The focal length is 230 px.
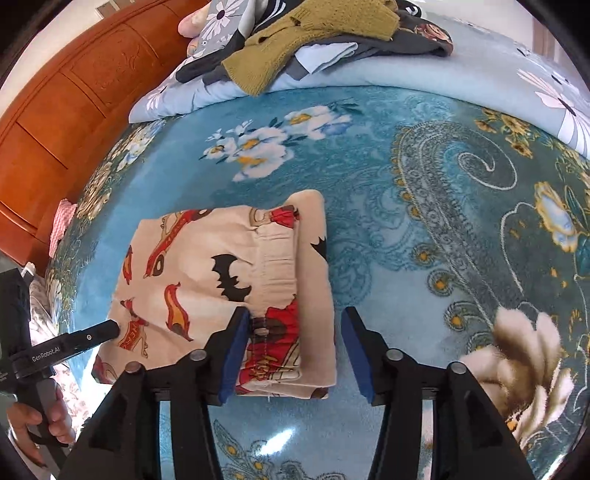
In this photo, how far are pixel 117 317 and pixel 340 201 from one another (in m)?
0.249

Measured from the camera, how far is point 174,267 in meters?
0.165

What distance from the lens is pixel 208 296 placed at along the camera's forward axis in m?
0.139

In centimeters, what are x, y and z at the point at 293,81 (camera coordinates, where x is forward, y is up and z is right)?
(28.8, 27.7, -0.1)

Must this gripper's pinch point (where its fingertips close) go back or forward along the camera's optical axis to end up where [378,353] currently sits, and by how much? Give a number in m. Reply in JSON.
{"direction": "back", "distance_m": 0.052}

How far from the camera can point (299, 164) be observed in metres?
0.225

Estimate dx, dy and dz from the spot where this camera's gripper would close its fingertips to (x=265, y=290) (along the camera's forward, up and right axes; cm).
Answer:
(0.2, 1.5, -1.8)

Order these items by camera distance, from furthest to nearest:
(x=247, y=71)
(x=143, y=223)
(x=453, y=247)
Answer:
(x=247, y=71) > (x=143, y=223) > (x=453, y=247)

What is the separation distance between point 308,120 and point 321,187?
4.82 inches

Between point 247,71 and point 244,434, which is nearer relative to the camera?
point 244,434

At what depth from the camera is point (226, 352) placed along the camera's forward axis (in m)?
0.079

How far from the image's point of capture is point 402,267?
14.8 cm

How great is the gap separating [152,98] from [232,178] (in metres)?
0.513

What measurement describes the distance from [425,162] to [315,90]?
22.3cm

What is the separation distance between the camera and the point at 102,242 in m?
0.320

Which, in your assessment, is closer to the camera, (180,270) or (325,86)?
(180,270)

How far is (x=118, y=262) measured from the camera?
27.1 centimetres

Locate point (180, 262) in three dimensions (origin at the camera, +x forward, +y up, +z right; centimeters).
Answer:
(16.4, -0.7, -9.0)

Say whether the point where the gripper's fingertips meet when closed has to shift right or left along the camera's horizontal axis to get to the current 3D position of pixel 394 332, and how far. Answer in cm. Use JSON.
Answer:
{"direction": "right", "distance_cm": 6.5}

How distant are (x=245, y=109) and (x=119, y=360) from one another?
0.406 m

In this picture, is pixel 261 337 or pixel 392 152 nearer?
pixel 261 337

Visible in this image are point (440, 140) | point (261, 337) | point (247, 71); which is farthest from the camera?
point (247, 71)

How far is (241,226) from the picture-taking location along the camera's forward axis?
155 millimetres

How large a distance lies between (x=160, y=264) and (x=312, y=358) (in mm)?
150

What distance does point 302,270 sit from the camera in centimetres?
13.9

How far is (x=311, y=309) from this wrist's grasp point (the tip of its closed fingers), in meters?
0.010

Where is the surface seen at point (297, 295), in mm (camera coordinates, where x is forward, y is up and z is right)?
(133, -25, 2)
